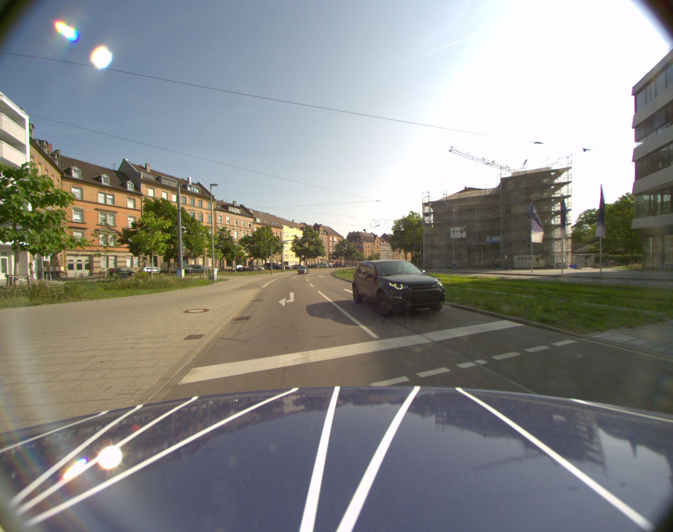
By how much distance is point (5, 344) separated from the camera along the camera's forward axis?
197 inches

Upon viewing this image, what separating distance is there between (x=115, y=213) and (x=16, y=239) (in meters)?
44.0

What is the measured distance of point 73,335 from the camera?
566cm

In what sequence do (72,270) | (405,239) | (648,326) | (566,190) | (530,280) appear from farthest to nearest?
(405,239), (72,270), (566,190), (530,280), (648,326)

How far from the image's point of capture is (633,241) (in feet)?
145

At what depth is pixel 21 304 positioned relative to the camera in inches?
351

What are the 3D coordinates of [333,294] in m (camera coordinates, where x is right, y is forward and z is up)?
(-0.24, 13.33, -1.44)

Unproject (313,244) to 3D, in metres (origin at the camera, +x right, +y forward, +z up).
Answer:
(-6.96, 67.47, 6.99)

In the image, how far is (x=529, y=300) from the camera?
9094 millimetres

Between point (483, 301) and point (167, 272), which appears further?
point (167, 272)

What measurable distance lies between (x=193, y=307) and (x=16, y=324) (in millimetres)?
4221

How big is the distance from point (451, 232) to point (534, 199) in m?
12.6

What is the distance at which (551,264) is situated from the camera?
115 ft

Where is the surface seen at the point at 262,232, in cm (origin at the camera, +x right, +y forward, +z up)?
(-1633, 5158, 797)

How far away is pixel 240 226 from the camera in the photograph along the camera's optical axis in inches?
2662

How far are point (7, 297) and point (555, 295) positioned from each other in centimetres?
2223

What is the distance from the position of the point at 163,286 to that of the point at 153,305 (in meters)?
7.19

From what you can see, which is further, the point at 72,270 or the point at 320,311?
the point at 72,270

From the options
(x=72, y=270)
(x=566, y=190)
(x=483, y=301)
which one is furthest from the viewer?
(x=72, y=270)

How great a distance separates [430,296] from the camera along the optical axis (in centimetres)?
621

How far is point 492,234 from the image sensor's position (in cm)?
4090

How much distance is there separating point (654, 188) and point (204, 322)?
40.0m

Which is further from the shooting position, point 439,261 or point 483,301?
point 439,261
